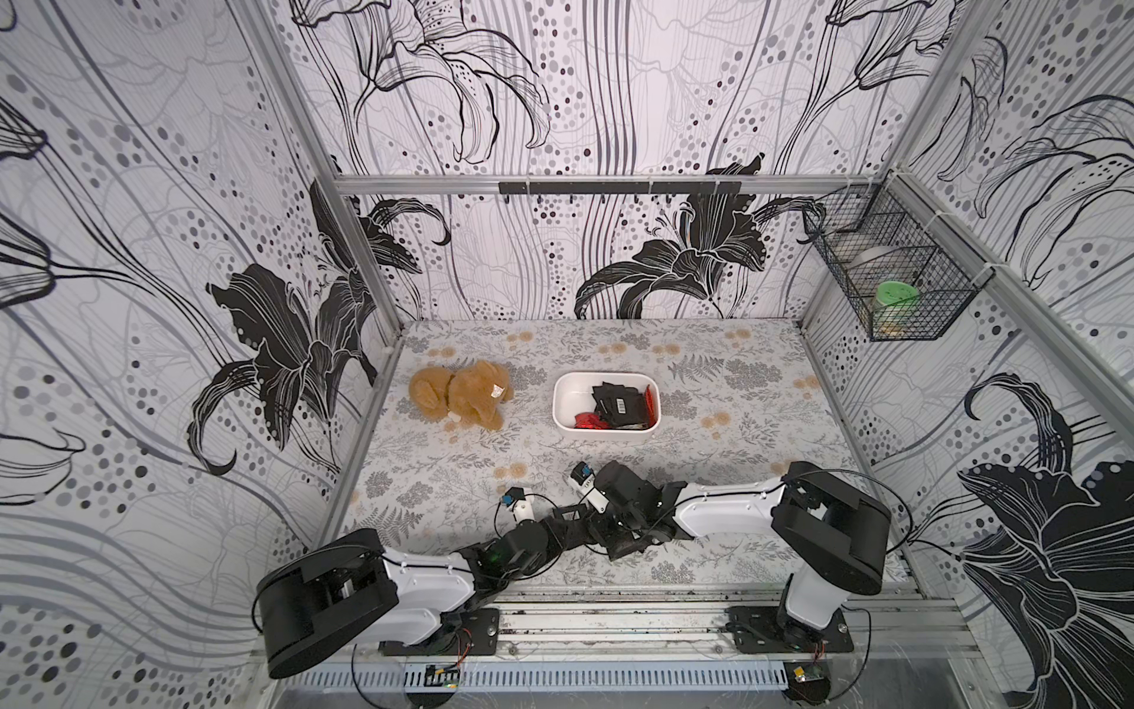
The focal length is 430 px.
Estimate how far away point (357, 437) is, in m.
1.066
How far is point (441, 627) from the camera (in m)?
0.631
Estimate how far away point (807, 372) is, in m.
1.126
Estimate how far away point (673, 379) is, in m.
1.116
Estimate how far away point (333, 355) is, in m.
0.973
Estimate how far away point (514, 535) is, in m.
0.676
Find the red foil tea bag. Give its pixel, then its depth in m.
(582, 419), 1.002 m
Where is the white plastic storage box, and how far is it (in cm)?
(572, 392), 106.7 cm
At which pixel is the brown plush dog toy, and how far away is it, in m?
(477, 394), 0.943 m
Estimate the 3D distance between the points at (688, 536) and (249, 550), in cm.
73.8
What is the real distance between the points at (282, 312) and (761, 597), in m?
1.039
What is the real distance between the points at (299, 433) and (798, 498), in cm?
88.8
